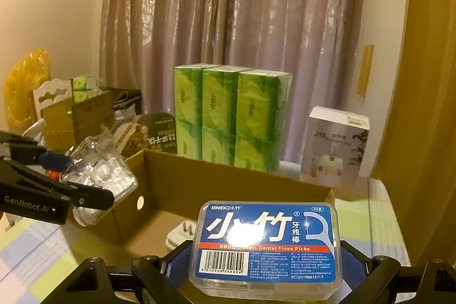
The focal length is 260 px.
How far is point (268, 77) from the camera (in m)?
0.445
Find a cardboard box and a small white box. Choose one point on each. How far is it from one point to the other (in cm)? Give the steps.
Cardboard box: pixel (71, 122), depth ≈ 93.8 cm
Small white box: pixel (336, 137), depth ≈ 52.2 cm
Offset in the image plane ≈ 109.3 cm
Depth offset = 93.8 - 52.2 = 41.6 cm
Total distance = √(offset in the image plane² + depth offset²) = √(109.3² + 41.6²) = 116.9 cm
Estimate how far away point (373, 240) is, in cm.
45.7
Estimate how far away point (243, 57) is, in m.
1.389
